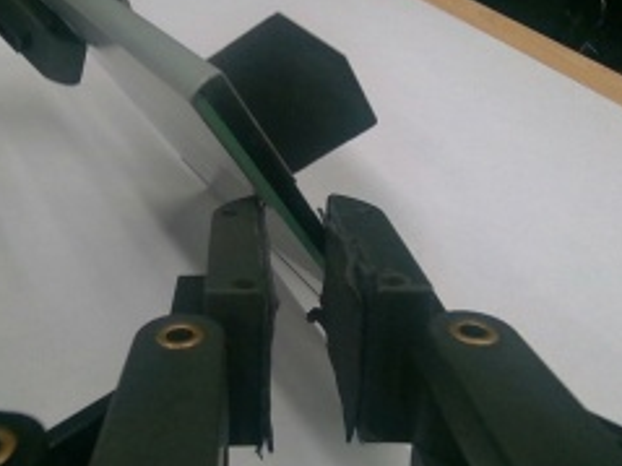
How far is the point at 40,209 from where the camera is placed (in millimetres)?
259

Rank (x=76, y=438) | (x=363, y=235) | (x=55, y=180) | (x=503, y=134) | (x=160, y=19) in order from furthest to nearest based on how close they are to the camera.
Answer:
1. (x=160, y=19)
2. (x=503, y=134)
3. (x=55, y=180)
4. (x=363, y=235)
5. (x=76, y=438)

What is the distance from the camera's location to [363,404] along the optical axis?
0.268 feet

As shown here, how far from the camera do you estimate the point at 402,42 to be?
449 millimetres

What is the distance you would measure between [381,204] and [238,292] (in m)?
0.235

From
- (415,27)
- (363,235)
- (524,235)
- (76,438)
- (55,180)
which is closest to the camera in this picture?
(76,438)

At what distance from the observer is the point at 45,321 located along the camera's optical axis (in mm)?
217

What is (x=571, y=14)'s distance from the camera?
157.0cm

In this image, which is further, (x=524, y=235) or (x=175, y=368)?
(x=524, y=235)

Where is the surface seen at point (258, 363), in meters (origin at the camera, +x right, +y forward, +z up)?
(-0.007, 0.076, -0.017)

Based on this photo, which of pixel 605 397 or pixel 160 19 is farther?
pixel 160 19

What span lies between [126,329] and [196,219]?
0.231 feet

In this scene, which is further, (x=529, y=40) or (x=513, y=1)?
(x=513, y=1)

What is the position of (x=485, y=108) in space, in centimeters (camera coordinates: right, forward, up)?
(11.6, 39.2, 8.5)

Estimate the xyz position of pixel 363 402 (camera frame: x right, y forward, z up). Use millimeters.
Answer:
(7, 82, -24)

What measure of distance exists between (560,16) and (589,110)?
4.490 ft

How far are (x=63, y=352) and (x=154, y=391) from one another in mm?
171

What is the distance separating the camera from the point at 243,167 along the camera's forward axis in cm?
9.3

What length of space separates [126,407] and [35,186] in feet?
0.812

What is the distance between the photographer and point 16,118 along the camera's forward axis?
0.305 metres

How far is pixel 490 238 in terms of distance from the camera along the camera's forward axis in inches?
11.70

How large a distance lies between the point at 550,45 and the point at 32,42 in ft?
1.535

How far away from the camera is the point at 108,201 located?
0.887 ft
